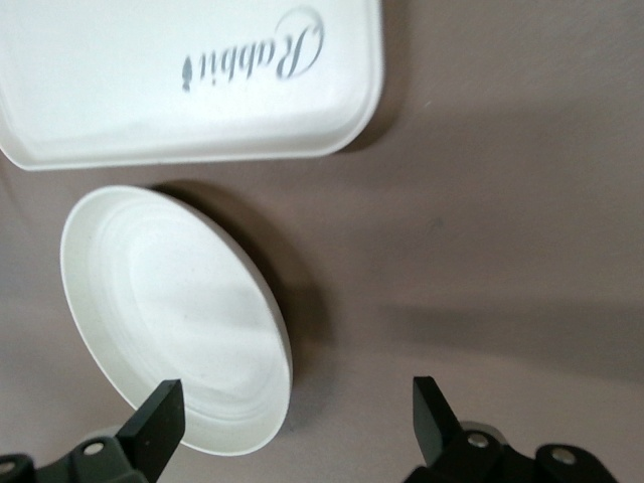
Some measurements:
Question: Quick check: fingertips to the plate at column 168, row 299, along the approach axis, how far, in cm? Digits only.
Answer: 12

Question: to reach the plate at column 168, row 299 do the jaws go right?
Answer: nope

